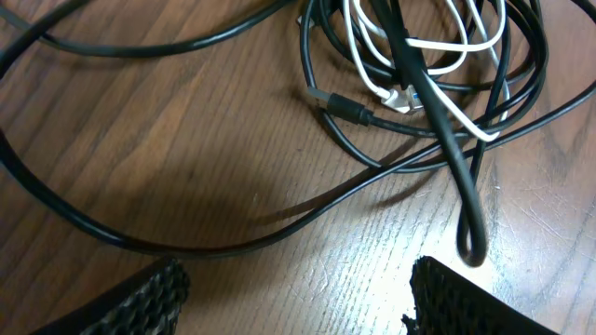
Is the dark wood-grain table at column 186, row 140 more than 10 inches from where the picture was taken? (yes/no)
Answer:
no
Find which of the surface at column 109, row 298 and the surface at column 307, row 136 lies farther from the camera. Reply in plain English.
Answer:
For the surface at column 109, row 298 versus the surface at column 307, row 136, the deeper object is the surface at column 307, row 136.
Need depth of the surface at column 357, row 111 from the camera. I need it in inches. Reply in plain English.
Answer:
The depth at the surface at column 357, row 111 is 6.4 inches.
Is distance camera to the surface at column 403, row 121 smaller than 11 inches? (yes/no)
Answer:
yes
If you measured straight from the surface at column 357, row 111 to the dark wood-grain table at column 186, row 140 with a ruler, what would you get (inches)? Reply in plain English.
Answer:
The dark wood-grain table at column 186, row 140 lies at a distance from the surface at column 357, row 111 of about 3.6 inches.
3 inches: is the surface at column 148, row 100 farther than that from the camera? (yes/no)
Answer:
yes
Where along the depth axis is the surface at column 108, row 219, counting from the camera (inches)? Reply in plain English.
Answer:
The surface at column 108, row 219 has a depth from the camera of 6.0 inches.
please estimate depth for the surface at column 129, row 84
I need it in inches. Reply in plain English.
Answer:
The distance from the camera to the surface at column 129, row 84 is 6.3 inches.
